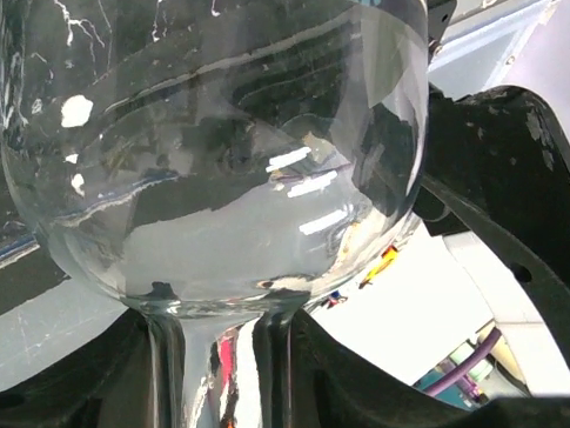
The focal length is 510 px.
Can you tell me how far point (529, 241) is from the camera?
0.176 m

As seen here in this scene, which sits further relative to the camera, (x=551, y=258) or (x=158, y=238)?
(x=551, y=258)

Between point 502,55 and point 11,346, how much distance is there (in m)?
0.538

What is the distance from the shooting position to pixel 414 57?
0.358 ft

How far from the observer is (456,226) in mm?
307

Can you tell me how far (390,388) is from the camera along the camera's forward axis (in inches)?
3.16

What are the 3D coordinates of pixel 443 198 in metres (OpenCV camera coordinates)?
(0.054, -0.005, 0.184)

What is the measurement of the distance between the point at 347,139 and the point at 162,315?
0.164ft

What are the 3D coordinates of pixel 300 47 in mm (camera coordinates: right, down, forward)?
(2, -28, 89)

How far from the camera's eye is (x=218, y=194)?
8.5 cm

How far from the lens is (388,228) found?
0.107 metres

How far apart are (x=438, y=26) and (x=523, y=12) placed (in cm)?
16.3

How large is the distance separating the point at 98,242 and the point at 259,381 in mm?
45

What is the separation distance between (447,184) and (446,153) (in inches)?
0.44

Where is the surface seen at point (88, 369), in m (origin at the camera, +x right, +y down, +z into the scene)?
(-0.034, 0.027, 0.084)

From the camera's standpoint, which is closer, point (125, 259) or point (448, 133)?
point (125, 259)

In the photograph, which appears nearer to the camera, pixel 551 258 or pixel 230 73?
pixel 230 73

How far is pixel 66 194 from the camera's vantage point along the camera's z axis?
8.7 cm

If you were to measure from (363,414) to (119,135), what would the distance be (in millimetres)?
57

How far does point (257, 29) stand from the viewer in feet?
0.279

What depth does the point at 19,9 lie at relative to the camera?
8.8 centimetres
